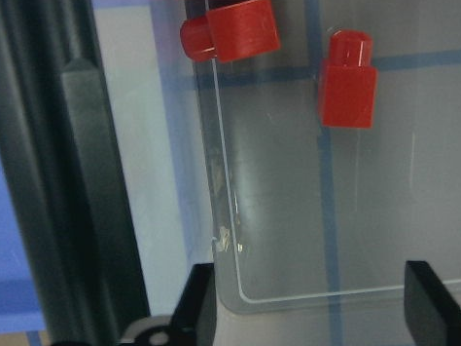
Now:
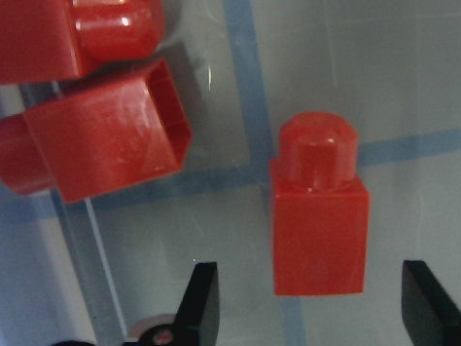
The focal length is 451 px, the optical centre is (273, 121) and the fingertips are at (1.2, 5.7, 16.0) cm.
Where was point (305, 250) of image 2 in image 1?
[339, 99]
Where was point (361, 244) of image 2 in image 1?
[370, 98]
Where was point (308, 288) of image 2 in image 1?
[339, 122]
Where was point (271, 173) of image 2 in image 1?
[321, 66]
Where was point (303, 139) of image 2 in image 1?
[343, 38]
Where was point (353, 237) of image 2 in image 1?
[366, 93]
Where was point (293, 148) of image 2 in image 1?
[337, 44]
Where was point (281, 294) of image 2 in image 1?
[324, 124]
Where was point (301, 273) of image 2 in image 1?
[336, 112]
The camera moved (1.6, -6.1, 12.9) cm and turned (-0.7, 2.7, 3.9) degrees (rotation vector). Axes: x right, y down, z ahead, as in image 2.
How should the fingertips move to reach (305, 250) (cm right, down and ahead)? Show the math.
In image 1: (339, 99)
Lens distortion: small
Without the rotation = (339, 99) rotated by (0.7, -2.7, -3.9) degrees = (316, 90)
Parallax in y = 90 - 250 = -160 px
Pixels from centre = 90 - 121 = -31 px
Depth = (focal length * move down - pixels from centre * move ahead) / parallax = (451 * (-6.1) - (-31) * 12.9) / (-160) = (-2751.1 - (-399.9)) / (-160) = -2351.2 / (-160) = 14.7 cm
Right of the camera = (x - centre x) * depth / focal length = (305 - 273) * 14.7 / 451 = 1.0 cm
Down from the camera = (y - centre y) * depth / focal length = (250 - 121) * 14.7 / 451 = 4.2 cm
Offset = (right, down, depth) - fingertips = (1.0, 4.2, 14.7) - (1.2, 5.7, 16.0) = (-0.2, -1.5, -1.3) cm
Between the fingers? maybe
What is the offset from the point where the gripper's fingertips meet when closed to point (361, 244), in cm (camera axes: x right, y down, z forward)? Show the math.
In image 1: (370, 98)
Lens distortion: small
Without the rotation = (370, 98) rotated by (0.7, -2.7, -3.9) degrees = (346, 87)
Parallax in y = 87 - 244 = -157 px
Pixels from centre = 87 - 121 = -34 px
Depth = (focal length * move down - pixels from centre * move ahead) / parallax = (451 * (-6.1) - (-34) * 12.9) / (-157) = (-2751.1 - (-438.6)) / (-157) = -2312.5 / (-157) = 14.7 cm
Right of the camera = (x - centre x) * depth / focal length = (361 - 273) * 14.7 / 451 = 2.9 cm
Down from the camera = (y - centre y) * depth / focal length = (244 - 121) * 14.7 / 451 = 4.0 cm
Offset = (right, down, depth) - fingertips = (2.9, 4.0, 14.7) - (1.2, 5.7, 16.0) = (1.7, -1.7, -1.3) cm
Between the fingers? no
